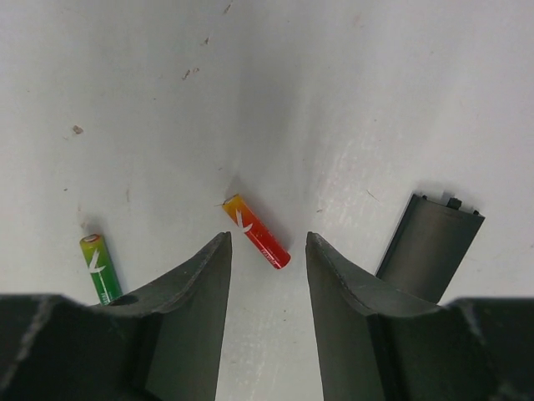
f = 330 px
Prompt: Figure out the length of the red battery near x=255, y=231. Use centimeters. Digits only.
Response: 4

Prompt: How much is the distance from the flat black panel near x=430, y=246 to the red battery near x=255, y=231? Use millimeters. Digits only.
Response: 89

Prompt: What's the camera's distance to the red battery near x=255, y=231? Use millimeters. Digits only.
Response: 156

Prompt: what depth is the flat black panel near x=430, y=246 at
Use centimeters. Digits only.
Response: 16

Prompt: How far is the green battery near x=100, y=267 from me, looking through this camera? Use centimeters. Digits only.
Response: 16

